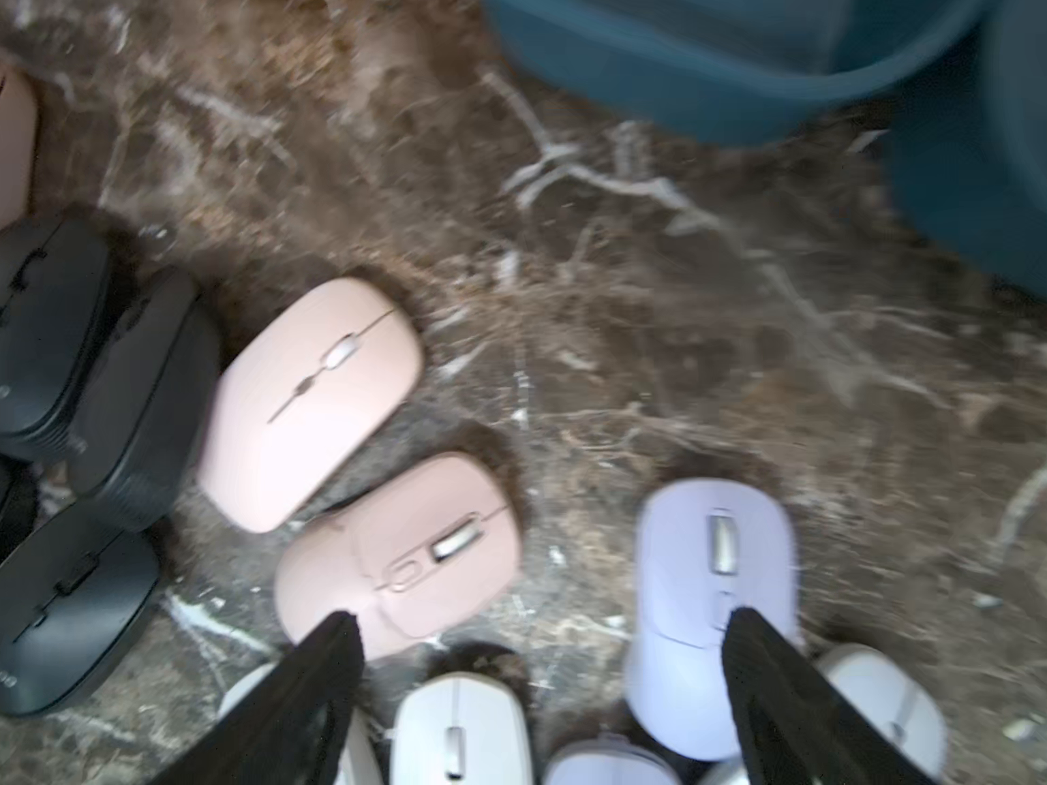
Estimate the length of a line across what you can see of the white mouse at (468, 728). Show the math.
Actual span ≈ 5.5 cm
Edges: (394, 728), (525, 728)
Span in pixels = 525 - 394 = 131 px
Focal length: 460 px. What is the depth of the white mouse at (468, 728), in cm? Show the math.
Depth = focal length * actual span / span in pixels = 460 * 5.5 / 131 = 19.3 cm
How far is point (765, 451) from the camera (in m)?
0.193
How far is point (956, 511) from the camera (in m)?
0.189
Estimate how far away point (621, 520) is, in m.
0.199
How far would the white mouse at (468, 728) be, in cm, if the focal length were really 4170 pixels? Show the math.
Depth = focal length * actual span / span in pixels = 4170 * 5.5 / 131 = 175.1 cm
